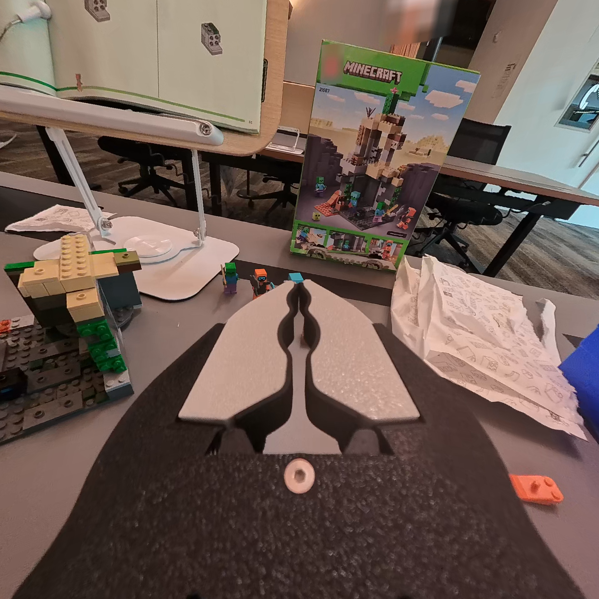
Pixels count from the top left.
Assess if the part-built model located at 65,324 is at a larger distance from the camera than the white stand located at 181,262. True or false?
false
How much distance lies between the white stand located at 181,262 and the point at 477,304, point to point?
0.415 m
Which is at less depth: the point at 73,30 or the grey bench located at 39,486?
the grey bench located at 39,486
Say the depth of the set box located at 382,162.
0.349 m
